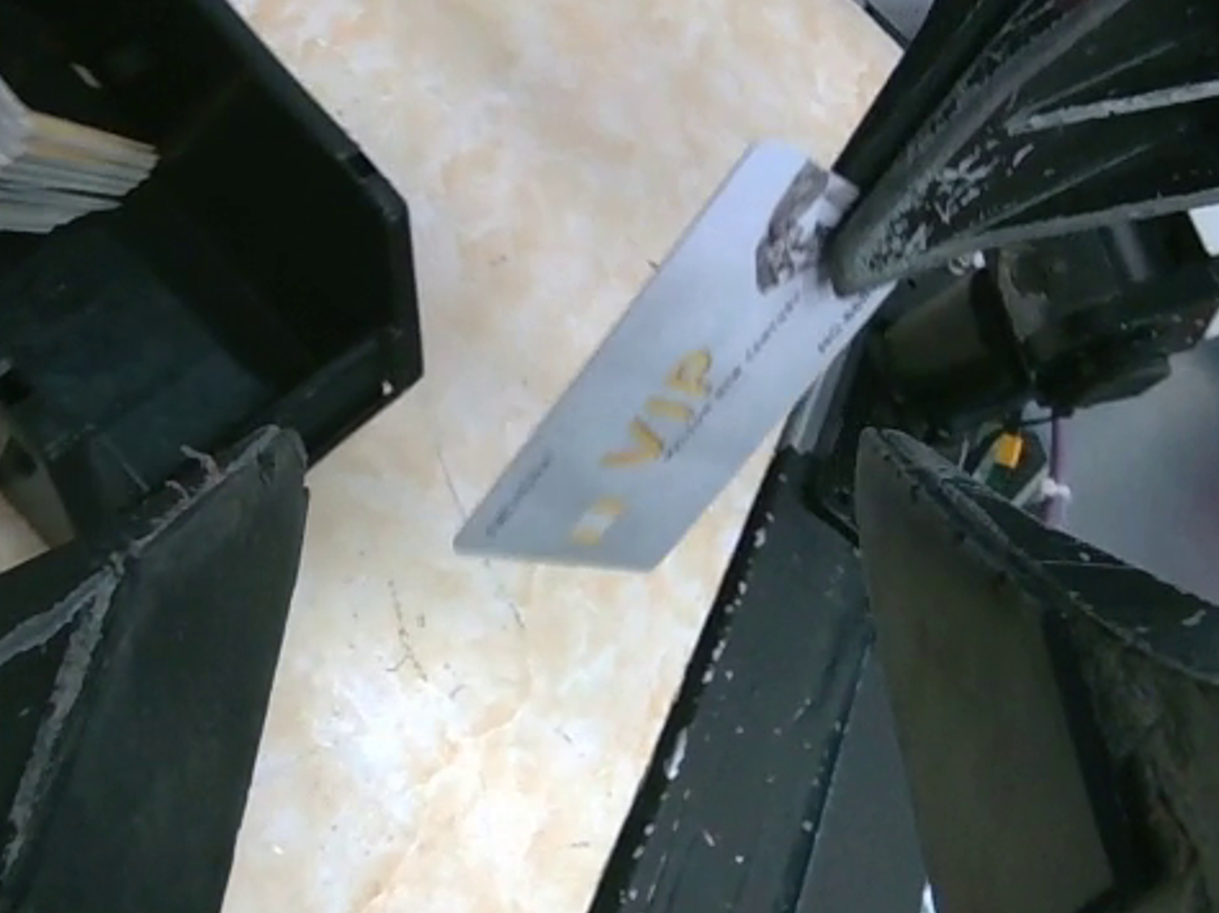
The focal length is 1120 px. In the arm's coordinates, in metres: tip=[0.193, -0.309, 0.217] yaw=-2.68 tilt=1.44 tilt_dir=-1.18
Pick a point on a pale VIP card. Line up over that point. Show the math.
Pale VIP card: at (736, 327)
Going straight down, the gripper lands at: (206, 725)
Error right in the picture ≈ 0.033 m
Error up in the picture ≈ 0.032 m
Picture right, in the arm's axes = (cos(yaw), sin(yaw)) = (cos(-2.68), sin(-2.68)) = (-0.895, -0.445)
Picture up, in the arm's axes = (-sin(yaw), cos(yaw)) = (0.445, -0.895)
Move = error right × picture right + error up × picture up = 0.033 × (-0.895, -0.445) + 0.032 × (0.445, -0.895) = (-0.015, -0.043) m
Goal = tip + move = (0.193, -0.309) + (-0.015, -0.043) = (0.178, -0.352) m
Distance to move = √((-0.015)² + (-0.043)²) = 0.046 m
Lined up already (within 0.02 m)? 0.046 ≥ 0.02, so no
